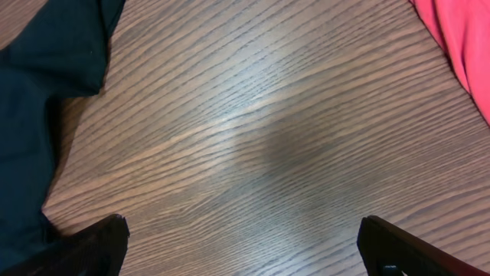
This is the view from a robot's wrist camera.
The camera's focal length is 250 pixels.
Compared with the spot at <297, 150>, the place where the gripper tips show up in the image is lower.
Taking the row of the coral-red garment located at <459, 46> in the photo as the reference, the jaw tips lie below it.
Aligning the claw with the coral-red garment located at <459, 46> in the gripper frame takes 0.19 m to the right and 0.05 m up.
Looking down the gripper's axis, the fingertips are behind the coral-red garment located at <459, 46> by 0.16 m.
